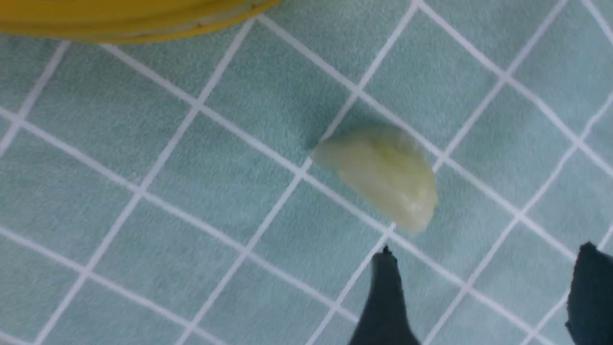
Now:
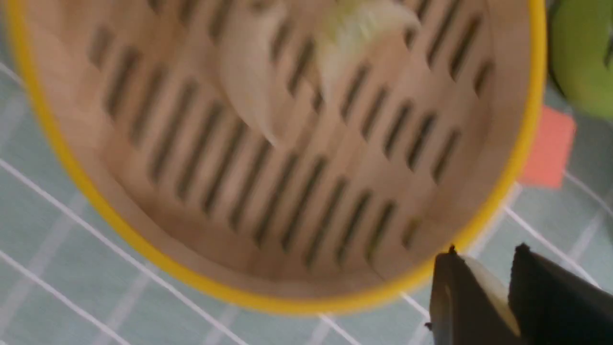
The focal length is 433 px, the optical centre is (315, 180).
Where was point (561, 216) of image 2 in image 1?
out of view
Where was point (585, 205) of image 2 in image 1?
out of view
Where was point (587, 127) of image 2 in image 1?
out of view
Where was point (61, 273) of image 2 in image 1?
out of view
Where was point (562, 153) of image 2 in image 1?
out of view
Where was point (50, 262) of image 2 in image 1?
out of view
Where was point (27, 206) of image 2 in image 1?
out of view
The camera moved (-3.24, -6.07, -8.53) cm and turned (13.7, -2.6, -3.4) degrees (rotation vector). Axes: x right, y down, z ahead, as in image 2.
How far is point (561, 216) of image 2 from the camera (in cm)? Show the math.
Match in image 1: out of view, so can't triangulate
Depth ≈ 26.9 cm
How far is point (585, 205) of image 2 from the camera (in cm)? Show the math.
Match in image 1: out of view, so can't triangulate
Depth ≈ 27.0 cm
